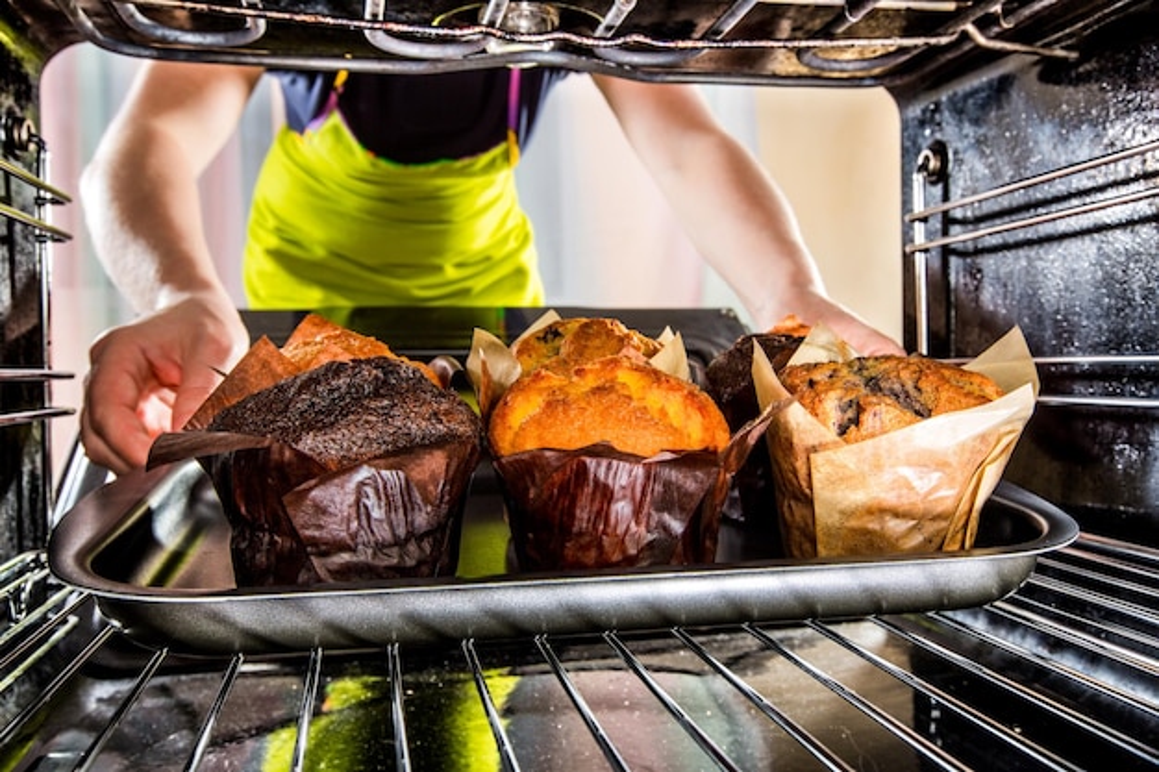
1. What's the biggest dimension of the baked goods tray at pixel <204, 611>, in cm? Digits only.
30.0
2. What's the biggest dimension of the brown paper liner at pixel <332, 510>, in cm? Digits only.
10.6
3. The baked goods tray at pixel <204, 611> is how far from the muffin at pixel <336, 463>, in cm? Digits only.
8.6
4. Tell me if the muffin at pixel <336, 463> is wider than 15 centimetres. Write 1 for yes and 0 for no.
0
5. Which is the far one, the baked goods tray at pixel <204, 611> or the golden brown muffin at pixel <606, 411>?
golden brown muffin
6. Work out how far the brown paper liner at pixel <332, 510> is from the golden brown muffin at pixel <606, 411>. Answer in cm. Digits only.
10.2
